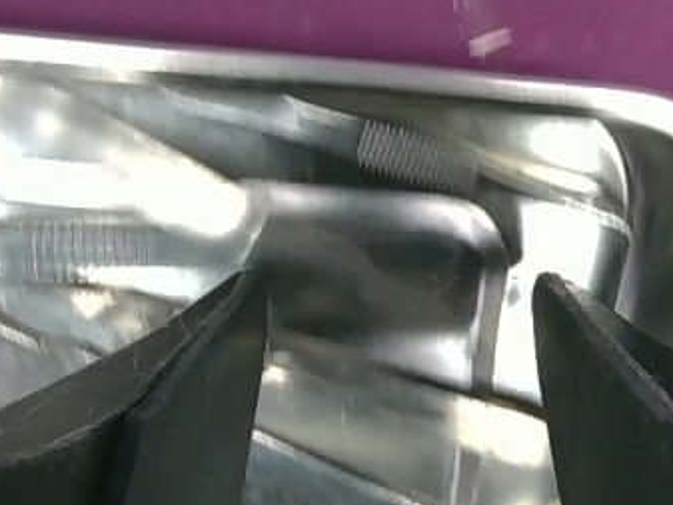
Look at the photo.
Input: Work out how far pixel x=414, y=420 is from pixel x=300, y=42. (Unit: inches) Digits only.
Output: 3.3
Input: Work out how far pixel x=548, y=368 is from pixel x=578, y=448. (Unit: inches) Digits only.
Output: 0.9
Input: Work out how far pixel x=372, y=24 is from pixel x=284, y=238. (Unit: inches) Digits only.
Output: 1.8
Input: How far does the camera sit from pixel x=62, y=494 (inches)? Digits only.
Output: 2.6
